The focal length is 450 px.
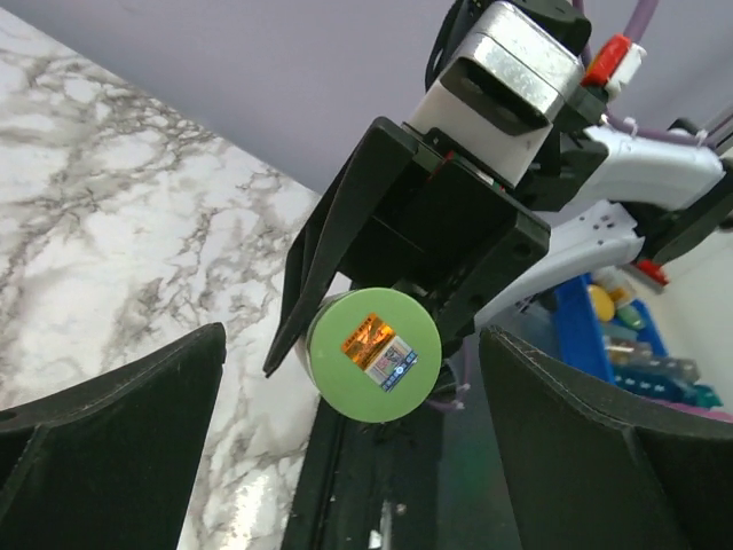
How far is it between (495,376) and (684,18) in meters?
0.661

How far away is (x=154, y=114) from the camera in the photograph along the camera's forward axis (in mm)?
633

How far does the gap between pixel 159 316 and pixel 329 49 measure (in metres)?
0.431

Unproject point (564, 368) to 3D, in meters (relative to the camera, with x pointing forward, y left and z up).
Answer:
(0.103, -0.045, -0.020)

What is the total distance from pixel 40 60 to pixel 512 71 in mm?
678

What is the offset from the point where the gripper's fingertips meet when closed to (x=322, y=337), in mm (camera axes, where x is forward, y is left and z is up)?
(10, 10, -1)

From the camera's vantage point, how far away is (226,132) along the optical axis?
719mm

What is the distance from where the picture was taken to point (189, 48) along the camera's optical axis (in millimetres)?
646

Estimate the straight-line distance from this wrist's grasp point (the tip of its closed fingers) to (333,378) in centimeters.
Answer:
2.0

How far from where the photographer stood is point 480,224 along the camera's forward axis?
0.697ft

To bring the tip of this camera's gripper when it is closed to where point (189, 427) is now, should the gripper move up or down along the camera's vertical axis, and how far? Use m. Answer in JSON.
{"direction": "down", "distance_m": 0.022}

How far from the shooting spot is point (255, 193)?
0.645 m

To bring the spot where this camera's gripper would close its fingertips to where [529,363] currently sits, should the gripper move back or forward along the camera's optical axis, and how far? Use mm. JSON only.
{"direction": "back", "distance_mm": 42}

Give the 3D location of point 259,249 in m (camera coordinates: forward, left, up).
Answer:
(0.580, 0.142, 0.040)

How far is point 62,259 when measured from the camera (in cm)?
43.0

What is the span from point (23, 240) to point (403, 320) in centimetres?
43.0

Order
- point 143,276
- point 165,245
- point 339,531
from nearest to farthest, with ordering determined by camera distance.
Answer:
point 339,531 → point 143,276 → point 165,245

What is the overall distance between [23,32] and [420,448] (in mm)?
746

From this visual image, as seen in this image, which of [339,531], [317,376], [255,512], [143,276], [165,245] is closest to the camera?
[317,376]

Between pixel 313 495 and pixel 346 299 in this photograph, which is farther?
pixel 313 495

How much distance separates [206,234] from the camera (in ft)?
1.795

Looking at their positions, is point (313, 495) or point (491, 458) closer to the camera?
point (313, 495)

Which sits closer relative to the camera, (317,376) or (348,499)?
(317,376)

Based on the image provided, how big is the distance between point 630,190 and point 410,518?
0.372 meters

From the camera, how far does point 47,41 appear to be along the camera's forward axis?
61.0 centimetres

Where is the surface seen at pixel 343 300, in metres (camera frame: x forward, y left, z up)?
(0.161, 0.010, -0.007)

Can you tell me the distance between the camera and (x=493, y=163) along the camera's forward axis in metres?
0.206
